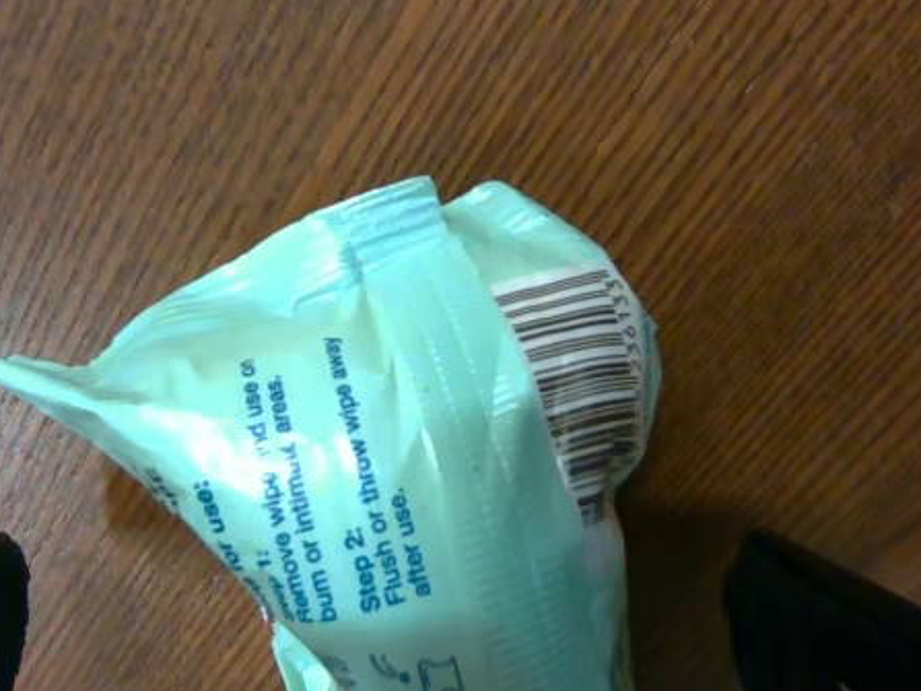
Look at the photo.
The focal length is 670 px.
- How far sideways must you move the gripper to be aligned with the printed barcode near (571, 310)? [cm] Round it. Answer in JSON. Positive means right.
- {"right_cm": 2}
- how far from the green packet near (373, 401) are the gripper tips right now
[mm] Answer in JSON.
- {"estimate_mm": 43}
